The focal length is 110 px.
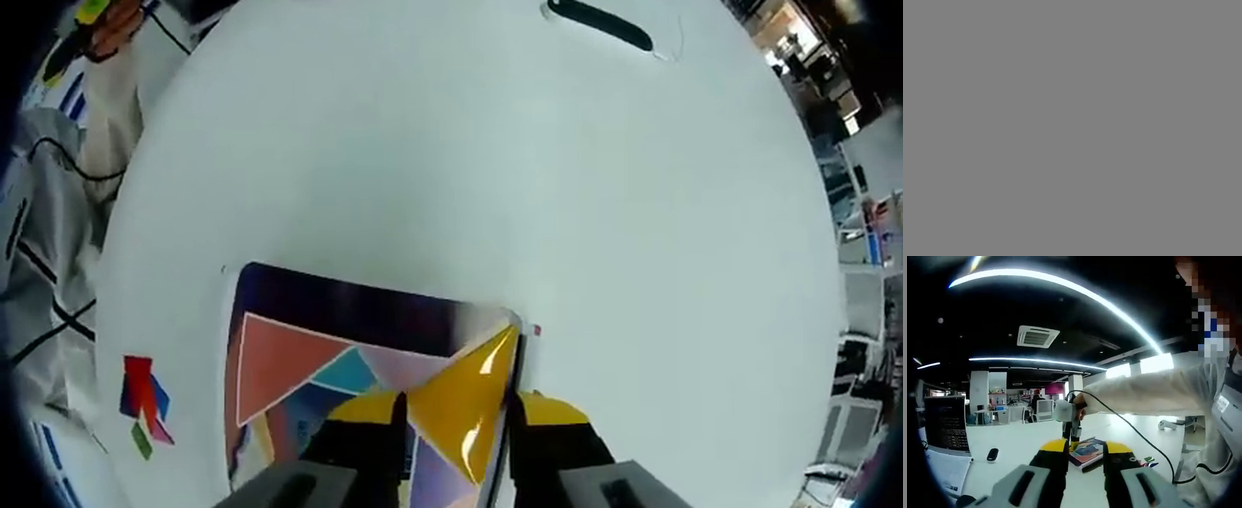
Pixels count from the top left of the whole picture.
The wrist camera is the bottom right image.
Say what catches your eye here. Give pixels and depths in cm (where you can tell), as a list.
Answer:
- black mouse (992,454)
- sheet (1087,451): 37.9 cm
- laptop (945,424)
- grey sleeve (1143,394): 23.2 cm

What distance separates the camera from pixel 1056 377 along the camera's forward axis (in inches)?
216.38

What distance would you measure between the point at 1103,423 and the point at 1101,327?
2.49m

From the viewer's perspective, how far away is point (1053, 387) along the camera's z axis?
3451mm

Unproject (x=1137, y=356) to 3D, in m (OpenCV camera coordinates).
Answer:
(2.213, -1.348, 3.916)

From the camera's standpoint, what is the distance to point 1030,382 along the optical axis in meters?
5.27

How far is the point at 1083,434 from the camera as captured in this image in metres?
0.65

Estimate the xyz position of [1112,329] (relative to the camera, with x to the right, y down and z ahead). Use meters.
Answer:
(0.835, -1.613, 2.596)

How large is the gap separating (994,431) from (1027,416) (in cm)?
230.3

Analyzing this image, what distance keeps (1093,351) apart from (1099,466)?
3899 mm

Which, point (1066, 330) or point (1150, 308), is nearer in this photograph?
point (1150, 308)

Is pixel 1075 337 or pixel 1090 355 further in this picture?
pixel 1090 355

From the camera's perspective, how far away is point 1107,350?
148.90 inches

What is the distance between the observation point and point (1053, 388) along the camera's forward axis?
11.299 ft

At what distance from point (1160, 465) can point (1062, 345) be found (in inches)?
137.78

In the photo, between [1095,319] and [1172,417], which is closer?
[1172,417]

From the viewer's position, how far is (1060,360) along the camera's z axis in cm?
411.3

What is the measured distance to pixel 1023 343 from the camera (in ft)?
7.68
